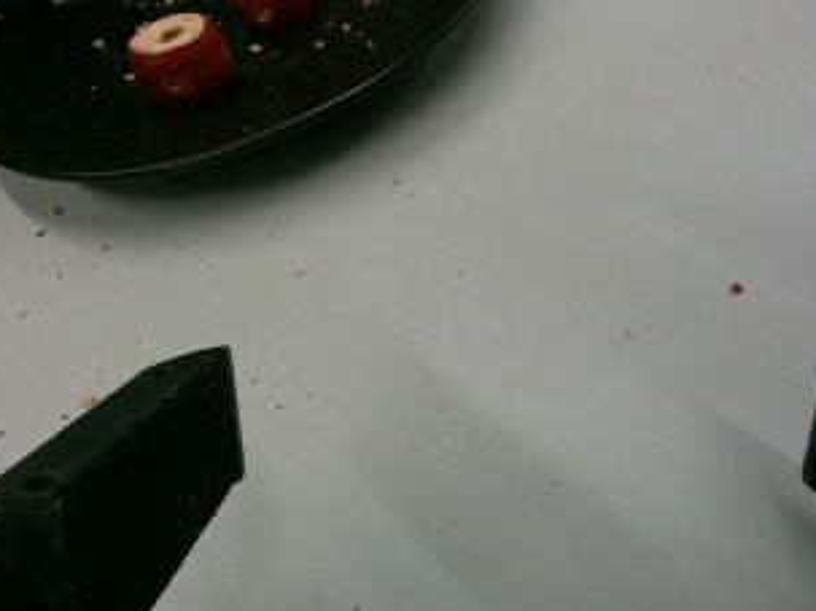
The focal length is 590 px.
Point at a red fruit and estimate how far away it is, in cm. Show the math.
Position in the image: (181, 60)
Endpoints: (134, 78), (224, 42)
Span in the image = √((224 − 134)² + (78 − 42)²) = 97 px
Physical span ≈ 3.1 cm
Distance from the camera = focal length × physical span / span in the image = 590 × 3.1 / 97 = 18.9 cm
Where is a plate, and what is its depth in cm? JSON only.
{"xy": [57, 117], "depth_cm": 19.8}
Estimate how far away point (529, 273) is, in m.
0.14
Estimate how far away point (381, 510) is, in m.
0.12
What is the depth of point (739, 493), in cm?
10.6
